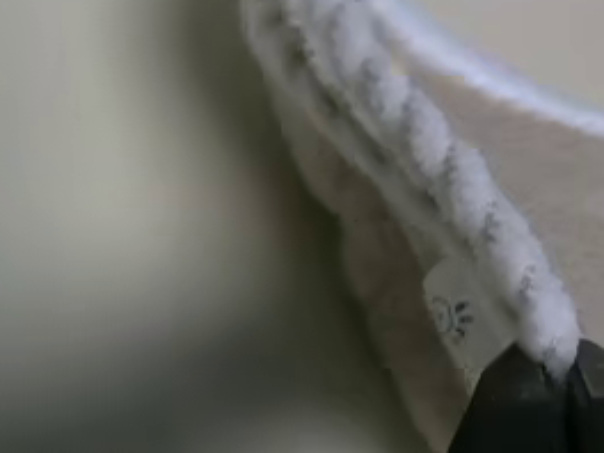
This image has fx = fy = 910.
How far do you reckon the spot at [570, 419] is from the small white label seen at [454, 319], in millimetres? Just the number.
37

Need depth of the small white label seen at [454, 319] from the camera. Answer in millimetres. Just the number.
130

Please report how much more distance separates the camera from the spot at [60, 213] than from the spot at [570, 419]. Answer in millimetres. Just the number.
56

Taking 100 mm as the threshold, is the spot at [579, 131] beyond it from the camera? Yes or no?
Yes.

